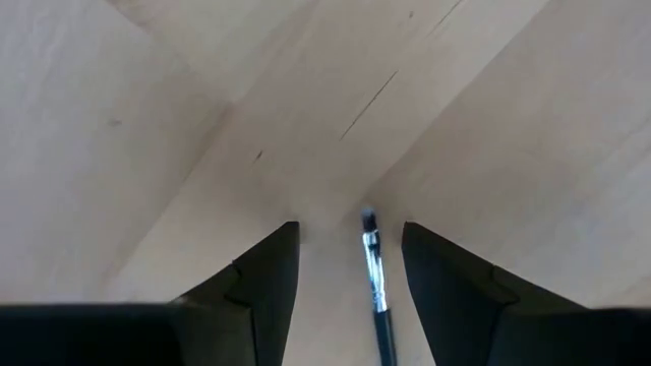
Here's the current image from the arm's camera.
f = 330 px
Q: in the gripper's own frame, how should the end effector translate to align with the silver ferrule @ (x=375, y=275)?
=> Right 0.7 centimeters, down 1.5 centimeters.
Estimate how far from the lens the silver ferrule @ (x=375, y=275) is.
=> 11.5 centimeters.
